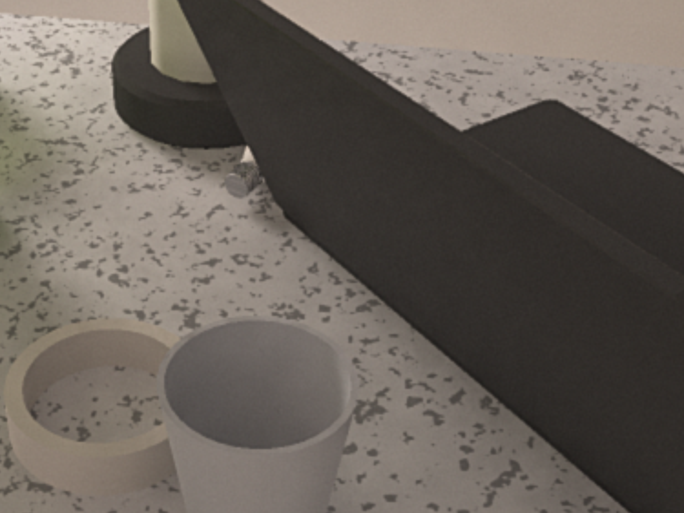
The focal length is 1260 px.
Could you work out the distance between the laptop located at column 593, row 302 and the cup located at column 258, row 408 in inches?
6.6 in

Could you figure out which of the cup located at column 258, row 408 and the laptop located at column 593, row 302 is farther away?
The cup

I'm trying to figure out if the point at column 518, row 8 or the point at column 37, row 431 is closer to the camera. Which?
The point at column 37, row 431

